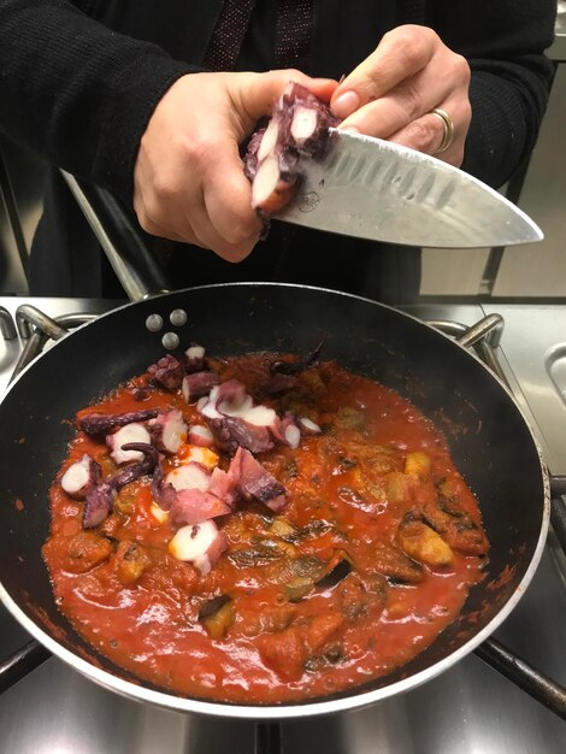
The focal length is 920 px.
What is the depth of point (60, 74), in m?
0.564
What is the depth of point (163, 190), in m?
0.535
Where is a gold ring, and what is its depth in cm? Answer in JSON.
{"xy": [446, 127], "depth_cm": 53.6}
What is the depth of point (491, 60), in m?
0.684
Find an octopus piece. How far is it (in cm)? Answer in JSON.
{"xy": [286, 147], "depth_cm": 49.9}
